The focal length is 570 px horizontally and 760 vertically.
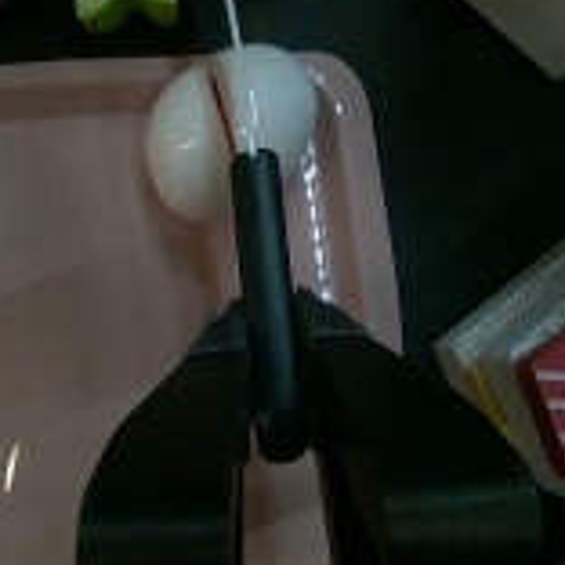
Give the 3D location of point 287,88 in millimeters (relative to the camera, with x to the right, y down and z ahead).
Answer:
(1, -43, 167)

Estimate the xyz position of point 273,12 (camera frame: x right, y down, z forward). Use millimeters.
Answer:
(-3, -74, 205)

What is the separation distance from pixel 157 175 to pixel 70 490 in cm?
8.1

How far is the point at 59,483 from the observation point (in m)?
0.180

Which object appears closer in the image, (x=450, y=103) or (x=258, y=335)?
(x=258, y=335)

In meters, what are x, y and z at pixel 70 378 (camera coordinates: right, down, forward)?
(-0.070, 0.024, 0.184)

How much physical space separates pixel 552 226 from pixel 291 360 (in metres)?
0.129

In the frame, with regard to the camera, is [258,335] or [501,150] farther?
[501,150]

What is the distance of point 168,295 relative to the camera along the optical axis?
0.624ft

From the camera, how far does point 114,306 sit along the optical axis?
188mm

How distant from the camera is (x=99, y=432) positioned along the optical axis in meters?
0.183

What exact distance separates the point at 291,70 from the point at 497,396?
9.2 centimetres

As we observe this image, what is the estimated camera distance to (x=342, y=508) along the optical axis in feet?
0.369

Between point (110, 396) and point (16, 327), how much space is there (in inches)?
1.42

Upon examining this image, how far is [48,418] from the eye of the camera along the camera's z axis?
18.2cm

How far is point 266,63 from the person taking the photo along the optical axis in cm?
16.6

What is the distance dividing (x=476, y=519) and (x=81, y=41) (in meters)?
0.179

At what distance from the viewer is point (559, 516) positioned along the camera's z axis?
0.641 feet

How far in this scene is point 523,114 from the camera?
211 mm

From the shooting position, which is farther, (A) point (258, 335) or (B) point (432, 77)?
(B) point (432, 77)

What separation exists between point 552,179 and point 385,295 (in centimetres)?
7.4
